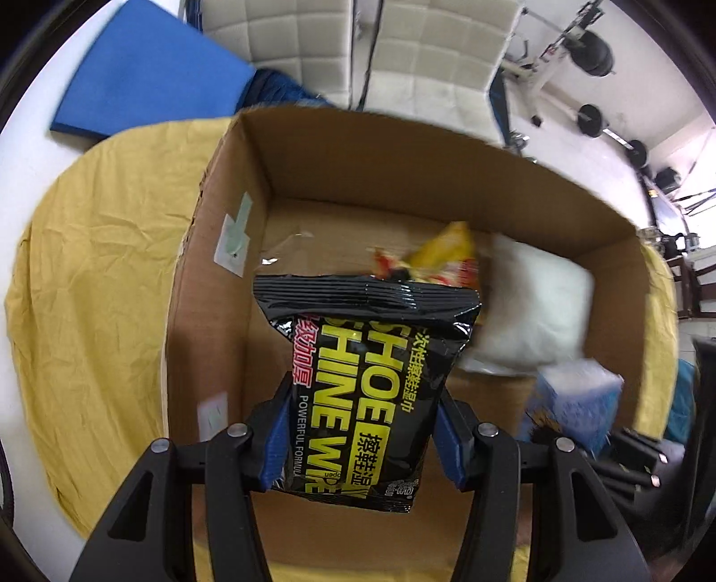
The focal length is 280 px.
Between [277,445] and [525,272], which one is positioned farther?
[525,272]

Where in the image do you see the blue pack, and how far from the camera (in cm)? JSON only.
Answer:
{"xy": [577, 403], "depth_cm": 11.7}

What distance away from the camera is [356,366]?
0.323 feet

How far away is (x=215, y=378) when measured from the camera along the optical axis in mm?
151

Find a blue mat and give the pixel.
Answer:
[148,72]

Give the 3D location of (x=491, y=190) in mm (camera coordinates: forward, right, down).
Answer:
(165, 93, -80)

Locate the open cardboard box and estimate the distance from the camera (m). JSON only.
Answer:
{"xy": [215, 188], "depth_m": 0.119}

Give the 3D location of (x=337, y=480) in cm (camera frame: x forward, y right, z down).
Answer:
(10.0, -0.9, 7.5)

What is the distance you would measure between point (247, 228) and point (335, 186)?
72 millimetres

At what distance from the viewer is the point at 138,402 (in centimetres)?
18.9

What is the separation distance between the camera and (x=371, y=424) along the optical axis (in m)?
0.099

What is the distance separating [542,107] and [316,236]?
6.865 feet

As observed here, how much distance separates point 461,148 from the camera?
0.436 ft

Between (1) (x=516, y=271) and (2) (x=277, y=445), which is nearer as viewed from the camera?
(2) (x=277, y=445)

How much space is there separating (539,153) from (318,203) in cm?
157.6

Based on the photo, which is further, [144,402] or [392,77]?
[392,77]

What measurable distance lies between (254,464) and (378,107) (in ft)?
2.539

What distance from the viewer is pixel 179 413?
11.0 cm

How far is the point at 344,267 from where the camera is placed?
8.48 inches

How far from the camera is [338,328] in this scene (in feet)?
0.321
